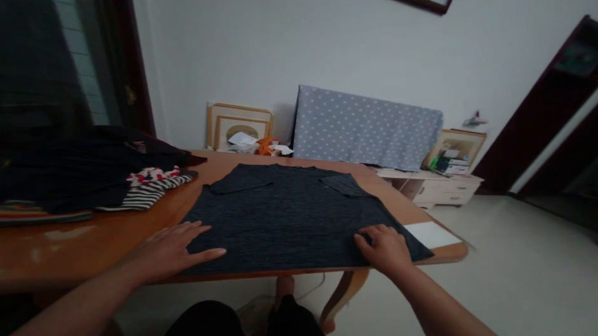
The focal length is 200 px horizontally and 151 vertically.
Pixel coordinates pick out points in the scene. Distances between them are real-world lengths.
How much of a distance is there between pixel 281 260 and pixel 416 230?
380 millimetres

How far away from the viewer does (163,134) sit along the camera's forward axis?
1.705 m

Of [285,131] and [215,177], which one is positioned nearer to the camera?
[215,177]

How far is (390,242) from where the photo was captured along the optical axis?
14.88 inches

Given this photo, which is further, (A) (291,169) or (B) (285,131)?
(B) (285,131)

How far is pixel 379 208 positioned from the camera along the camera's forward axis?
62.2 cm

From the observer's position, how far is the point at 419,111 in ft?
5.262

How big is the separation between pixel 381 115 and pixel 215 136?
138.9 centimetres

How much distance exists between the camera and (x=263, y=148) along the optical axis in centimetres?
159.5

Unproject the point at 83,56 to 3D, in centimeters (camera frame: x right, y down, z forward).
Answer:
(-115.3, -80.8, 125.2)

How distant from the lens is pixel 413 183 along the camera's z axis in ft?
6.250

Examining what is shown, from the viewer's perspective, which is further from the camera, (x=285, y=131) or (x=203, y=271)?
(x=285, y=131)

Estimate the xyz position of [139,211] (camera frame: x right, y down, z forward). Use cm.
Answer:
(-37.3, 13.5, 52.5)

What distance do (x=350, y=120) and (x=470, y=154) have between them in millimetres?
1683

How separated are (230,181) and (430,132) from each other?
1.861 m

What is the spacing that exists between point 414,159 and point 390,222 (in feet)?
5.457

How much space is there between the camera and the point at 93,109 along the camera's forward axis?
1395 mm

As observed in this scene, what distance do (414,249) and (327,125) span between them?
4.320ft

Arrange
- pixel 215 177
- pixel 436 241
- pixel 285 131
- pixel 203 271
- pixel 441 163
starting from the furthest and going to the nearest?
pixel 441 163
pixel 285 131
pixel 215 177
pixel 436 241
pixel 203 271

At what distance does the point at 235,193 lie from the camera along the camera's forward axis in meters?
0.647

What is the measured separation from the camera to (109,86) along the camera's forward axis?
52.61 inches

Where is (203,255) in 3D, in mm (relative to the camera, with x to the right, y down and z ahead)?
(-165, 204, 375)

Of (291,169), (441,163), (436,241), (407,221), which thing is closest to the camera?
(436,241)
